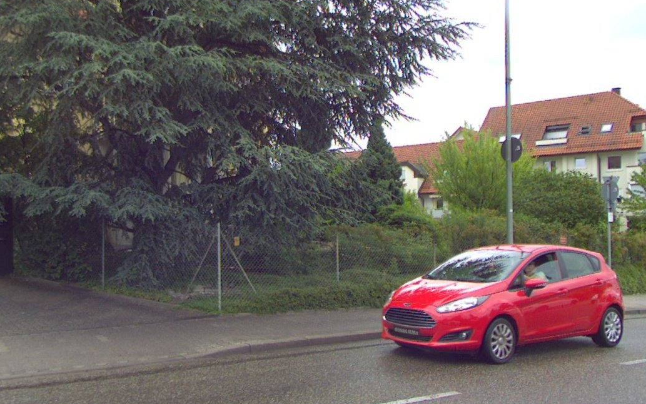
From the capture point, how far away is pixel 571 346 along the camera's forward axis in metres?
9.01

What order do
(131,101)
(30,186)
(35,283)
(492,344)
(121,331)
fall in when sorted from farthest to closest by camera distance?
(35,283), (30,186), (131,101), (121,331), (492,344)

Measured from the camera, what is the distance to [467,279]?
8.73 metres

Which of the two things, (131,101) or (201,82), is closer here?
(131,101)

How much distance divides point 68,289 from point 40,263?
1679 millimetres

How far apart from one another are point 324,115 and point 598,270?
671cm

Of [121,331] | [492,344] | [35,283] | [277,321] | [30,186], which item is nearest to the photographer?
[492,344]

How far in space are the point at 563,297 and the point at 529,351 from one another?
983mm

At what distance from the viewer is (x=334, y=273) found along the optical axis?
14.3 metres

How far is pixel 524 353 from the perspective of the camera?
8.34 meters

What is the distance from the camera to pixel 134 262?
11.9 m

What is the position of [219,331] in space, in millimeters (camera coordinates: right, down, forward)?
(-1632, 1936, 9422)

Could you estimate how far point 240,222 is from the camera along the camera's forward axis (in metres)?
11.9

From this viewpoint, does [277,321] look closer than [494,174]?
Yes

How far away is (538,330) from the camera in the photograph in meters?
8.62

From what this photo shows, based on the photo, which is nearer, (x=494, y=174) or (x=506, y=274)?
(x=506, y=274)

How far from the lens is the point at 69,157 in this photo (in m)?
12.9

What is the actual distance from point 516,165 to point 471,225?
880cm

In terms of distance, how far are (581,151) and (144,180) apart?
5184 centimetres

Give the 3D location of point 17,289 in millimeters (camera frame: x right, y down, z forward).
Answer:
(-6201, 1697, 11748)

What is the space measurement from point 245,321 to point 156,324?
1.55 meters

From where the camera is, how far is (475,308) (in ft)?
26.7

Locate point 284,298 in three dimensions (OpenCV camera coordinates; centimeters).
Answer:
(-75, 178, 1173)
